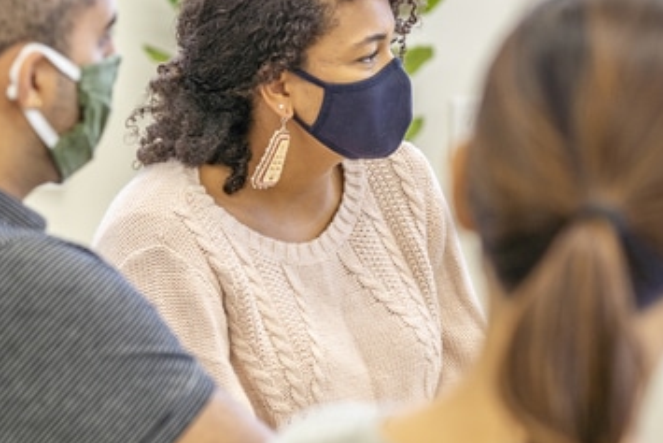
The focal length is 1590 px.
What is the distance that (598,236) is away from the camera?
0.96 m

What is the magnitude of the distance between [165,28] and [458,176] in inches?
115

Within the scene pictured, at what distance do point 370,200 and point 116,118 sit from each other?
175 centimetres

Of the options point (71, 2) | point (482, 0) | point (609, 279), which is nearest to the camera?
point (609, 279)

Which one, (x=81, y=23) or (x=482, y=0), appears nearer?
(x=81, y=23)

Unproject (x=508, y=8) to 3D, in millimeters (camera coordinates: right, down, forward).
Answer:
(451, -542, 4004)

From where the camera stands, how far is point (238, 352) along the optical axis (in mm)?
2139

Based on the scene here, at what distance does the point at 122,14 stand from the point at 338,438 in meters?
3.02

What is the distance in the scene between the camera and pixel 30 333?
1377 mm

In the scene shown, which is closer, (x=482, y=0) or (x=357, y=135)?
(x=357, y=135)

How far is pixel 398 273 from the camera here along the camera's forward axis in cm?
231

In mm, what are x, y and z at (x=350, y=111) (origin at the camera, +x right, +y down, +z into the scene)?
(26, -155, 2229)

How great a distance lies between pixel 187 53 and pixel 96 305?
0.96 metres

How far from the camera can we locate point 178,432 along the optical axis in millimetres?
1389

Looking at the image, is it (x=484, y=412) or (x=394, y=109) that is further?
(x=394, y=109)

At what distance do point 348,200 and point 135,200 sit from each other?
1.08ft

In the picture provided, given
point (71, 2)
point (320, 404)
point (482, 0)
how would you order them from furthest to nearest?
point (482, 0), point (320, 404), point (71, 2)

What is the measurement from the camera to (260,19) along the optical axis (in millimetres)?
2231

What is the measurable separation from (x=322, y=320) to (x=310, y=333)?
1.6 inches

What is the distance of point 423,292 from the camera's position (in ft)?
7.61

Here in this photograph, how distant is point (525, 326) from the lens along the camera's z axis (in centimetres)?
97

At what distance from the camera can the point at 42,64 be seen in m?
1.49

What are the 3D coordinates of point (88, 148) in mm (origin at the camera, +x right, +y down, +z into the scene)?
(-235, -71, 1563)
